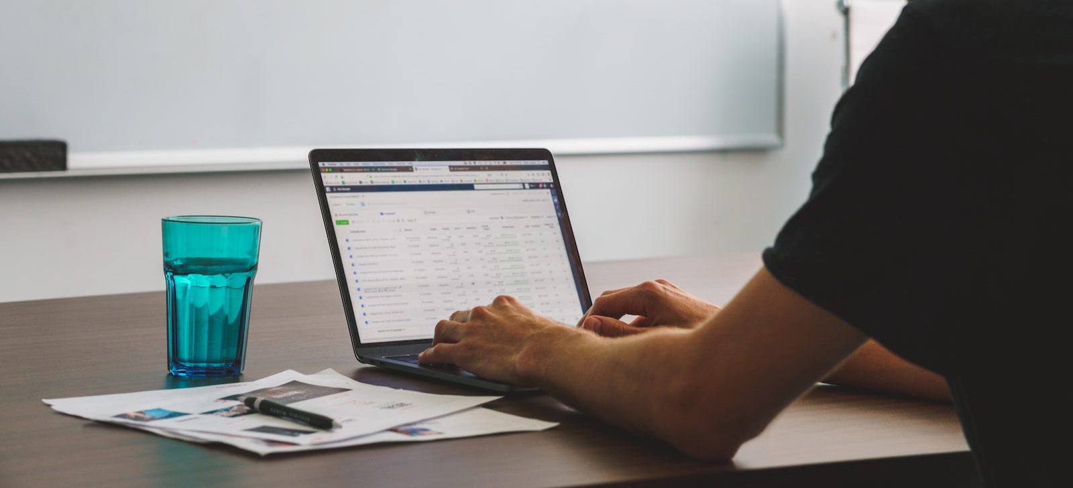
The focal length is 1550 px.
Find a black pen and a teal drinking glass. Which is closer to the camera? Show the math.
Black pen: pixel (289, 413), depth ≈ 129.3 cm
Teal drinking glass: pixel (208, 291), depth ≈ 148.5 cm
Comparison: 129.3 < 148.5
Closer: black pen
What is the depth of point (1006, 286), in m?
1.138
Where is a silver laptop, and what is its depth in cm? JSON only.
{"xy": [444, 244], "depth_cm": 163.6}
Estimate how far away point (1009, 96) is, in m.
1.141
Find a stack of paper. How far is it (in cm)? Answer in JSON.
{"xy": [302, 395], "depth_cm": 138.3}
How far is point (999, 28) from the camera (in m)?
1.153
